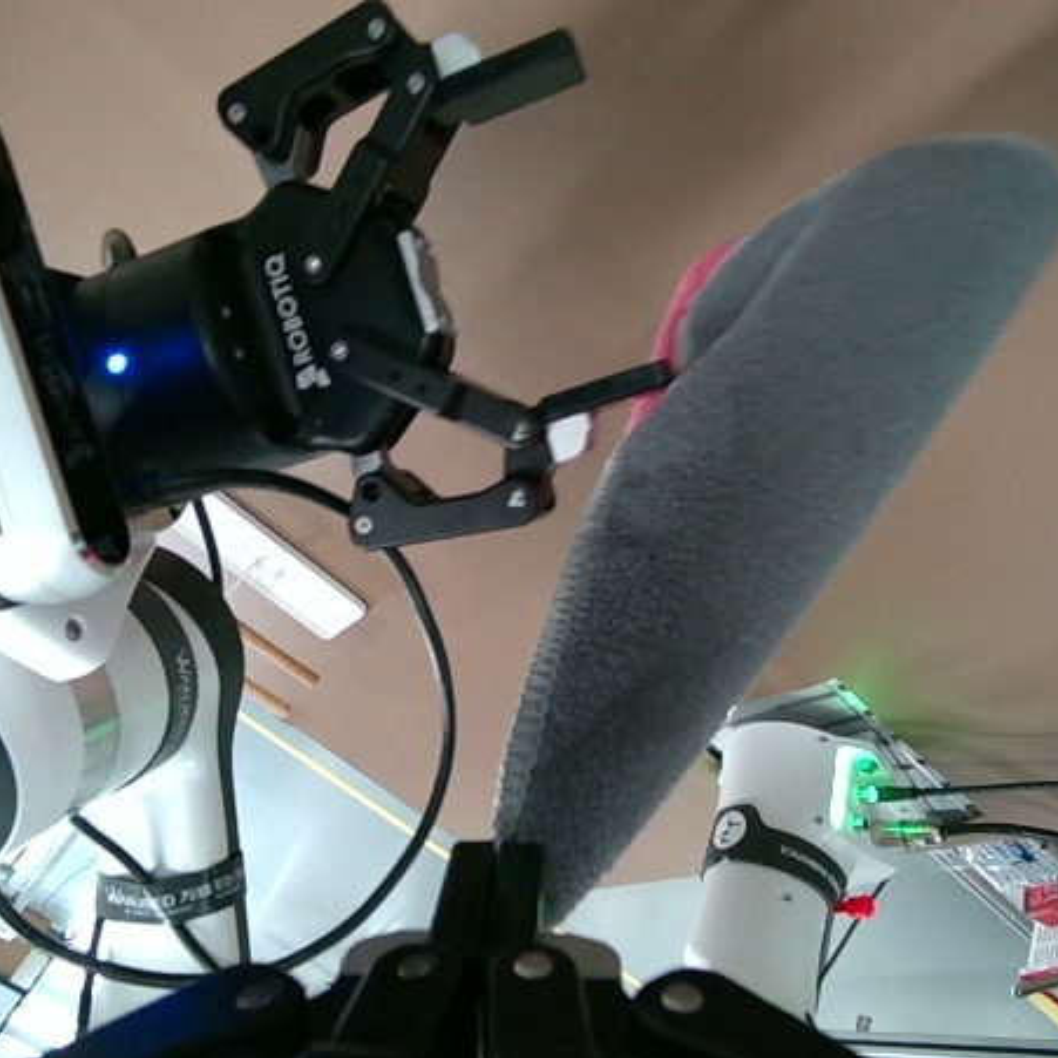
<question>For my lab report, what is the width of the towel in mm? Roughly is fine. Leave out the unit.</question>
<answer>52</answer>
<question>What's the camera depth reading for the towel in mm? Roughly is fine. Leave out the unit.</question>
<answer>187</answer>
